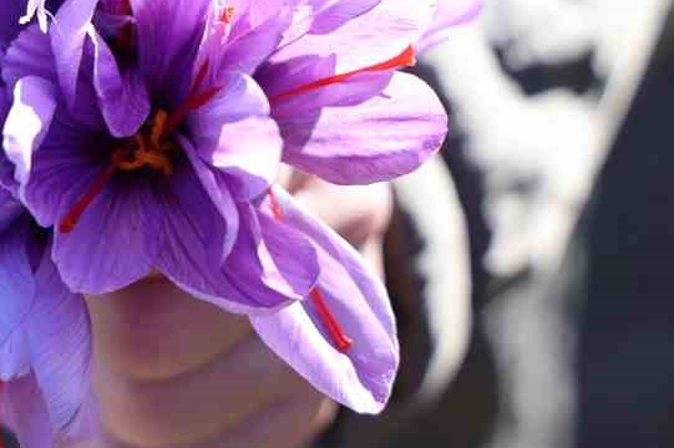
Prompt: Tell me the distance between the camera and the flower petal at <345, 312>. Spell it out.
Response: twenty-three inches

Prompt: Tell me the distance between the camera and the red saffron stigma at <341, 76>. Spell it out.
Response: twenty-three inches

Prompt: Tell me the distance between the camera and the spot at <307, 44>. Spell it out.
Response: twenty-three inches

Prompt: Tell me the distance between the camera and the bunch of saffron flowers at <122, 66>. Spell it out.
Response: twenty-three inches

Prompt: Tell me the distance between the camera and the spot at <15, 103>. Spell it out.
Response: twenty-two inches

